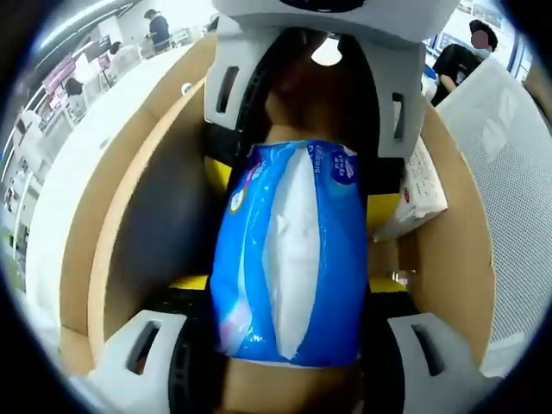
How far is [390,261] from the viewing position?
119 mm

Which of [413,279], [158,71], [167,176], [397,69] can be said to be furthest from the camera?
[158,71]

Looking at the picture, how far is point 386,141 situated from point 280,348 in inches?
4.29

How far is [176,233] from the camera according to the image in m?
0.09

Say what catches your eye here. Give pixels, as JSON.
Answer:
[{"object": "open cardboard box", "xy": [457, 259]}]

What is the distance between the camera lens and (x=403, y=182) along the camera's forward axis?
93mm

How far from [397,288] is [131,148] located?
29.2 centimetres

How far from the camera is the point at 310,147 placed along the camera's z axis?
0.334ft

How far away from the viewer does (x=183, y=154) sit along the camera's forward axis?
0.295 ft

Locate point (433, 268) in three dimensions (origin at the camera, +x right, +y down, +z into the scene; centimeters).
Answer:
(9.4, 4.3, 8.0)

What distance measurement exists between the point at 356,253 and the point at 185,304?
0.290 ft

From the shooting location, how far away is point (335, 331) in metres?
0.06

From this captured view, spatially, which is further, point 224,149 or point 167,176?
point 224,149

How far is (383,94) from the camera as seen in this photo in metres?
0.06

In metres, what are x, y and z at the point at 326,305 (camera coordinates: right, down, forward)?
(0.019, 0.047, 0.070)

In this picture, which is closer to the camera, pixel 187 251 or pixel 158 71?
pixel 187 251

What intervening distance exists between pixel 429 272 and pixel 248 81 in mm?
153

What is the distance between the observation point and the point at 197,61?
133mm
